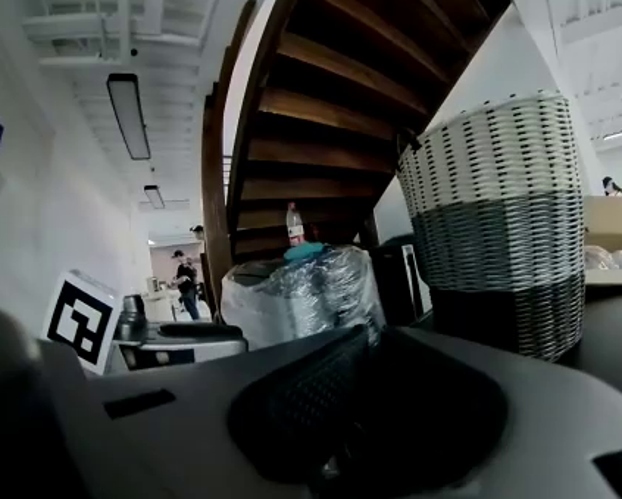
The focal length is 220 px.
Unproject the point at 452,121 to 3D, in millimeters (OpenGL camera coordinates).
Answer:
(207, 196, -258)

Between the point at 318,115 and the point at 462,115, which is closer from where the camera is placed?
the point at 462,115

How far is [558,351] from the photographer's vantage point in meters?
0.211

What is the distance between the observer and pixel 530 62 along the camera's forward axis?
0.680 metres

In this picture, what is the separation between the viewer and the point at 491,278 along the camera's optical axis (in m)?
0.273

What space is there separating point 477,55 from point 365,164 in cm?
123.0

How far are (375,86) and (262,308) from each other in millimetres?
1305

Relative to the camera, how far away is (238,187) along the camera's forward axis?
4.426 feet

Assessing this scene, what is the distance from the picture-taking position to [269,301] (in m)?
0.777

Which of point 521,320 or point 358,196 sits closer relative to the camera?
point 521,320

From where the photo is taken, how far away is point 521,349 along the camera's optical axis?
243 mm

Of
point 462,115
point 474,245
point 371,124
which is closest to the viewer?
point 462,115

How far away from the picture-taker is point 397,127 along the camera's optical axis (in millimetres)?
1506

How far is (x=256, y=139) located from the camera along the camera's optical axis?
4.019ft

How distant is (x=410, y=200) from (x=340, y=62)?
1.013m

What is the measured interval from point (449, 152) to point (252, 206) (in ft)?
5.029

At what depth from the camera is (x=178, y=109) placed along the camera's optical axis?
81.18 inches

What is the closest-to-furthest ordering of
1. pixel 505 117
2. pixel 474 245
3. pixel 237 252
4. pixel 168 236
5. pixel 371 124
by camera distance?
pixel 505 117
pixel 474 245
pixel 371 124
pixel 237 252
pixel 168 236

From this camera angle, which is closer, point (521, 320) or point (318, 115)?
point (521, 320)

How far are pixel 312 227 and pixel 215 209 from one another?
0.755 metres

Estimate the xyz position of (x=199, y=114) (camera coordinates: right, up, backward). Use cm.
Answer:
(-131.1, 142.2, -219.5)

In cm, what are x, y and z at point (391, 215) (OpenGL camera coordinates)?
(78.3, 32.8, -205.7)

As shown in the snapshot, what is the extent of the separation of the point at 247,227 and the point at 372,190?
3.805 feet
